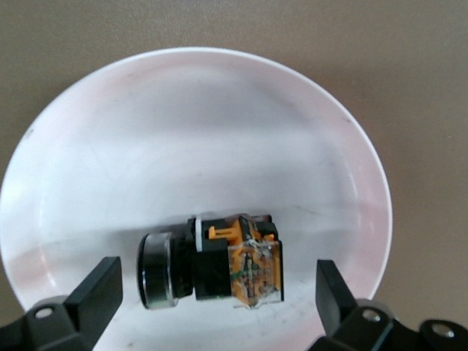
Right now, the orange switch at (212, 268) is 1.8 centimeters from the gripper tips.
